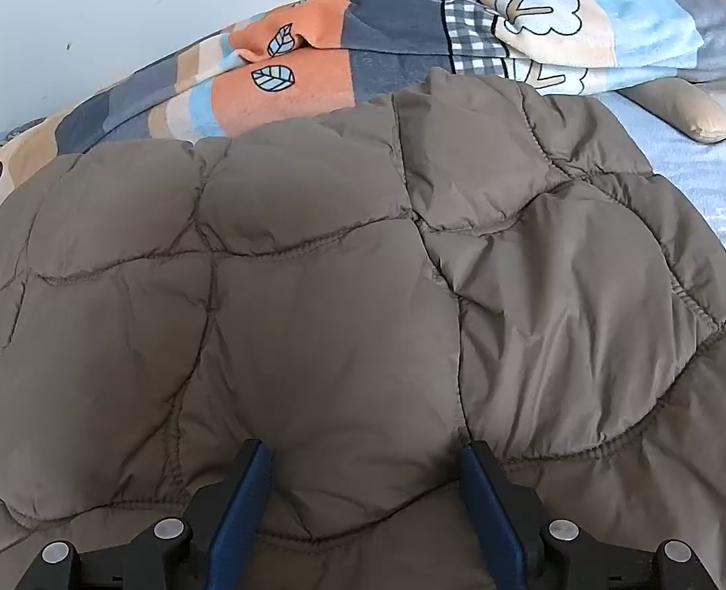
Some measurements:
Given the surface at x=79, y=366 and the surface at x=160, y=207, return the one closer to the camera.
surface at x=79, y=366
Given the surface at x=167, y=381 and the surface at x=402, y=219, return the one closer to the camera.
surface at x=167, y=381
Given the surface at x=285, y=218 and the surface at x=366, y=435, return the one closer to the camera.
surface at x=366, y=435
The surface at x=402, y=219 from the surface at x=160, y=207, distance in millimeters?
101
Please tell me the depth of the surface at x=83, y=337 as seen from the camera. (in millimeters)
121
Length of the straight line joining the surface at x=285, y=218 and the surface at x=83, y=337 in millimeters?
86
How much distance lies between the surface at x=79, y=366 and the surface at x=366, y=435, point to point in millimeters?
100
